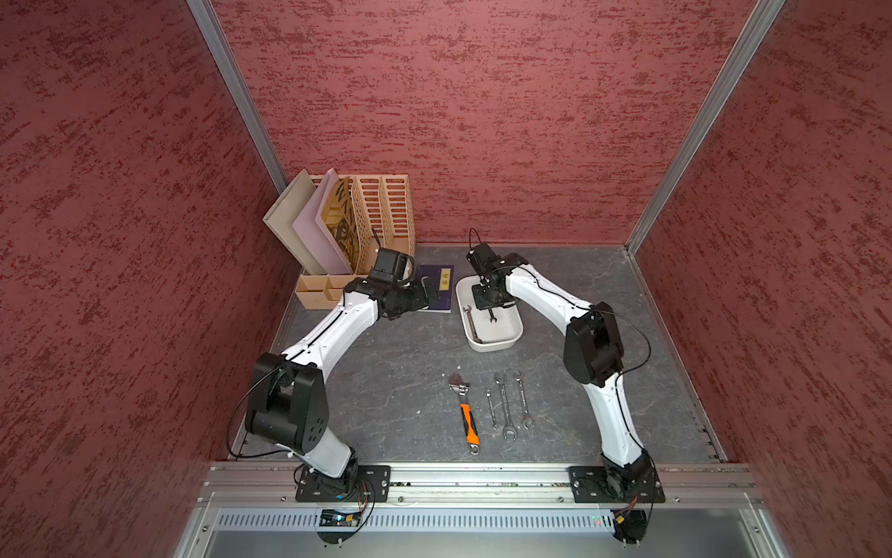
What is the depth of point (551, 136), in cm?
94.4
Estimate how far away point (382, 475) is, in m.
0.762
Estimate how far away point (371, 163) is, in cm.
101.5
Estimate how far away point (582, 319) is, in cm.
58.7
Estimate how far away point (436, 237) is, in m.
1.254
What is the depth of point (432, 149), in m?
0.974
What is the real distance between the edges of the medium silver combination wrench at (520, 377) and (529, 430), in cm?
13.4
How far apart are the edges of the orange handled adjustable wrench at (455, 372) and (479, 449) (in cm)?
20.4
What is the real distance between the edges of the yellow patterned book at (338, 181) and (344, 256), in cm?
22.6
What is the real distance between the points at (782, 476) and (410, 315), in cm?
93.6
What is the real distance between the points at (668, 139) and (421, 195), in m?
0.746
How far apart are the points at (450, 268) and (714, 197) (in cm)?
76.6
